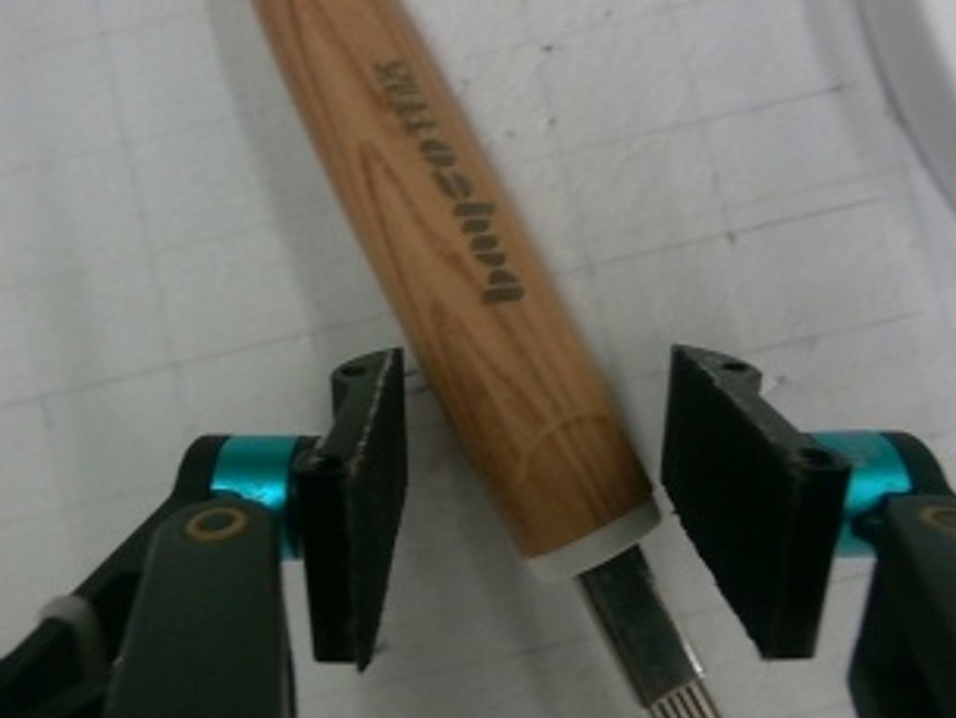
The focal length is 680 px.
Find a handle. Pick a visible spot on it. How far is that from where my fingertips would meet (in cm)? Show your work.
Where the fingertips would meet: pixel (520, 415), depth: about 11.2 cm
Handle: pixel (462, 264), depth: about 9.0 cm
Forward = object depth - fingertip depth = 9.0 - 11.2 = -2.2 cm
Right of the fingertips: about -0.9 cm
Down from the fingertips: about -2.1 cm
Total distance = sqrt(forward^2 + right^2 + down^2) = sqrt((-2.2)^2 + (-0.9)^2 + (-2.1)^2) = 3.2 cm
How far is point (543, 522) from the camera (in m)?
0.087
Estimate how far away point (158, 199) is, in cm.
11.5
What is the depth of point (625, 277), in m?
0.112
